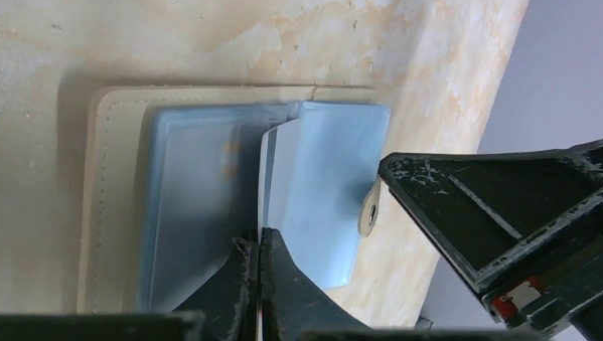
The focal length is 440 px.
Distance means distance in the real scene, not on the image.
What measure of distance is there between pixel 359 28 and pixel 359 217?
9.2cm

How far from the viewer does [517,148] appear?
518 millimetres

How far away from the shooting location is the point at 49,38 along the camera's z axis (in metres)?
0.088

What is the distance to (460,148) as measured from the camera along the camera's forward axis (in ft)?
1.390

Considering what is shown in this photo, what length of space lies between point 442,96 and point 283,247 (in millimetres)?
245

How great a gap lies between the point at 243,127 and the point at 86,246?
0.062m

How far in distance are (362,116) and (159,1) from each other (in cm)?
12.6

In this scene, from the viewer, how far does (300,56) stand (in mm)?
165

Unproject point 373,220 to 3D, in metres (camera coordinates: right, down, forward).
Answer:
(0.039, 0.027, 0.241)

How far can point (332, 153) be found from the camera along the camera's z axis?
8.06 inches

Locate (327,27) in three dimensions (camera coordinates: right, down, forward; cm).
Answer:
(1.0, -5.7, 17.5)

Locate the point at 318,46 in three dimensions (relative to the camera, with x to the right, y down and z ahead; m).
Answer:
(0.006, -0.049, 0.174)

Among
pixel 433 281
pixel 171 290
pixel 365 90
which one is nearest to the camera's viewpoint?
pixel 171 290

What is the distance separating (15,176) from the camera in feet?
0.294

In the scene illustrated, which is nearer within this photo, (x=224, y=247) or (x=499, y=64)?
(x=224, y=247)

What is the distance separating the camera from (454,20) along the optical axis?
0.298 metres

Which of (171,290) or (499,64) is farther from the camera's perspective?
(499,64)

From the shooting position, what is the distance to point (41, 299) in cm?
10.3

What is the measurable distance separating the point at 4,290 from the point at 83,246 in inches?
0.80

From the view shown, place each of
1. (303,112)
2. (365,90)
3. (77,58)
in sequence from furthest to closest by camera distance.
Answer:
(365,90), (303,112), (77,58)

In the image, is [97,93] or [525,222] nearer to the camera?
[97,93]

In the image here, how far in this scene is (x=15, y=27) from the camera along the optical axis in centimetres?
8.2

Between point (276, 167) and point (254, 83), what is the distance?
1.34 inches
